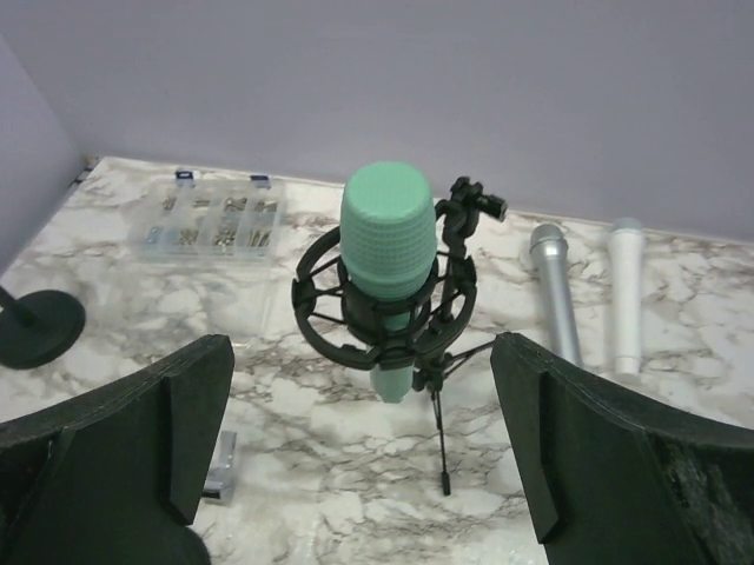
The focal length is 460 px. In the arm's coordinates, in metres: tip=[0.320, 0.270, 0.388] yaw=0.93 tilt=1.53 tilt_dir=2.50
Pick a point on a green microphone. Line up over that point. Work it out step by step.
Green microphone: at (389, 238)
Where the gripper would land: (382, 542)
Error right in the image ≈ 0.010 m
Error up in the image ≈ 0.055 m
Image right, in the arm's axes = (cos(yaw), sin(yaw)) = (cos(0.93), sin(0.93)) = (0.598, 0.802)
Image up, in the arm's axes = (-sin(yaw), cos(yaw)) = (-0.802, 0.598)
Move = error right × image right + error up × image up = 0.010 × (0.598, 0.802) + 0.055 × (-0.802, 0.598) = (-0.038, 0.041) m
Target = tip + move = (0.320, 0.270) + (-0.038, 0.041) = (0.282, 0.311) m
Length of the move = √((-0.038)² + 0.041²) = 0.056 m
Lined up already (within 0.02 m)? 0.056 ≥ 0.02, so no
